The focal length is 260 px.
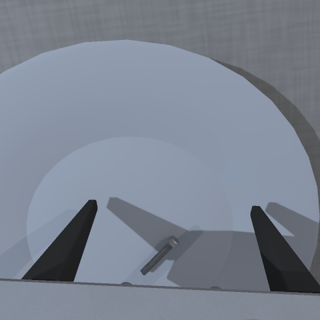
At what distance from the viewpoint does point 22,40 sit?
145mm

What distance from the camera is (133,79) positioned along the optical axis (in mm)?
139

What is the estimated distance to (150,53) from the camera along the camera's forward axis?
0.432 ft

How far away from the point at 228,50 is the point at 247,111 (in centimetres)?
3.9

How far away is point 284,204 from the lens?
165 millimetres

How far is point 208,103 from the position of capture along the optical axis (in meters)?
0.145

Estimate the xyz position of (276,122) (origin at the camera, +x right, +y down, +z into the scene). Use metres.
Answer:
(0.067, -0.021, 0.145)

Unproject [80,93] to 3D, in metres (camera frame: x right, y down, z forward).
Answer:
(-0.043, -0.036, 0.141)

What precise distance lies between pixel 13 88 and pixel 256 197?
15.6cm

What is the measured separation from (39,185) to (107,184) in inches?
1.67

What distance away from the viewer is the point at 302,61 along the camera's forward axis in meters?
0.155

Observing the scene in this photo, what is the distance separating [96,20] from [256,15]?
92mm

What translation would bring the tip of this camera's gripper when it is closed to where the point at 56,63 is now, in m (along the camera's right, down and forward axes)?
(-0.061, -0.078, -0.026)

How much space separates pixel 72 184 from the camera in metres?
0.165

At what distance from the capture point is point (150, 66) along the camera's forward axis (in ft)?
0.444

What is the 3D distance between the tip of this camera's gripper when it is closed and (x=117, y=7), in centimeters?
11.9

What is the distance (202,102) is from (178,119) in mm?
17

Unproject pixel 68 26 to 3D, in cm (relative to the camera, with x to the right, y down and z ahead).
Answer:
(-5.1, -7.4, 14.4)

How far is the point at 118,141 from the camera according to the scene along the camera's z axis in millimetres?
159
